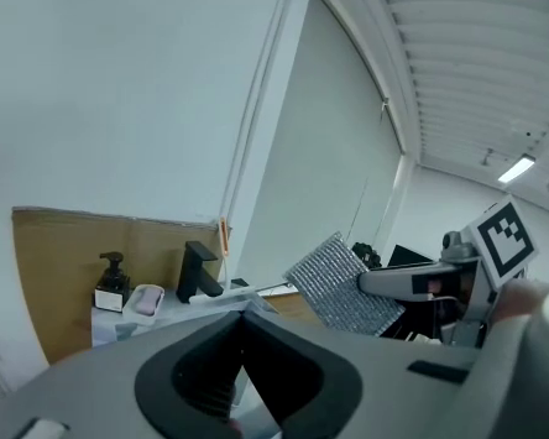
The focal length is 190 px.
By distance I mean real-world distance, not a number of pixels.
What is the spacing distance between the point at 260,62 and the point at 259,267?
40.05 inches

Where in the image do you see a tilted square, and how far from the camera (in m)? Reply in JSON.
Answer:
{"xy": [340, 283], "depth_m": 0.218}

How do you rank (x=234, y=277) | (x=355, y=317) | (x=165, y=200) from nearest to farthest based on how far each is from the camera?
(x=355, y=317), (x=165, y=200), (x=234, y=277)

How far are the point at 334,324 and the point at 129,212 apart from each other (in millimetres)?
493

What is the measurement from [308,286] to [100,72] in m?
0.588

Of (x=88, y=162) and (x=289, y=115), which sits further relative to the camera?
(x=289, y=115)

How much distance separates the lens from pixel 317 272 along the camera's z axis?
227 mm

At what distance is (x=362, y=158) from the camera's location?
183.6 cm

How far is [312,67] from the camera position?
3.083ft

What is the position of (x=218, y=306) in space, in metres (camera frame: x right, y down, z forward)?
(-0.157, 0.255, 0.497)

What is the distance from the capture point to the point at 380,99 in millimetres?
1887

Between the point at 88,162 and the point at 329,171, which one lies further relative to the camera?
the point at 329,171

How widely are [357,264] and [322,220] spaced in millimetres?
1335

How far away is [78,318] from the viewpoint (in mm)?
309

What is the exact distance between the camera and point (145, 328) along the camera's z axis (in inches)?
13.25

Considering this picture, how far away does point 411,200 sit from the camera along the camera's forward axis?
3681 millimetres

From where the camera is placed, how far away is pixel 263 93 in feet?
1.830

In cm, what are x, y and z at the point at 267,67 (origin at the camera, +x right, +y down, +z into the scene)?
(-0.3, -52.3, 54.5)
